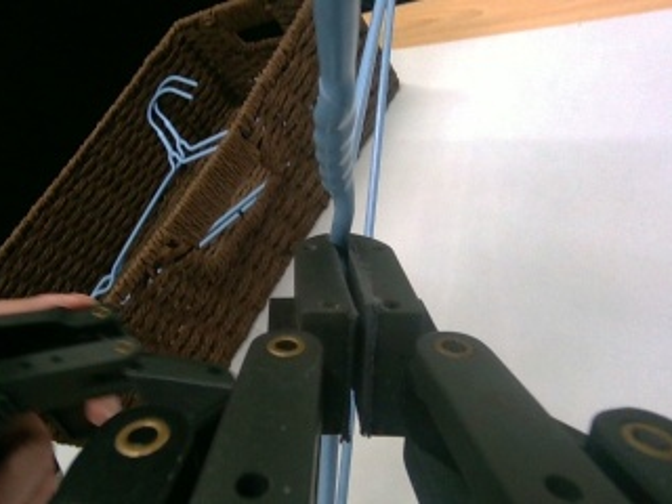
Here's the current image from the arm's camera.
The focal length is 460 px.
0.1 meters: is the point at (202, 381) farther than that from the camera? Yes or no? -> Yes.
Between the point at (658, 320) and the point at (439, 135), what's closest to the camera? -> The point at (658, 320) is closer to the camera.
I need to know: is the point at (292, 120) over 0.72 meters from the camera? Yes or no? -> No.
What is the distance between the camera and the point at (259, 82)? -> Its depth is about 0.307 meters.
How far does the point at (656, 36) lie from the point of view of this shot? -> It's about 0.295 meters away.
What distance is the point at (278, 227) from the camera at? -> It's about 0.354 meters away.
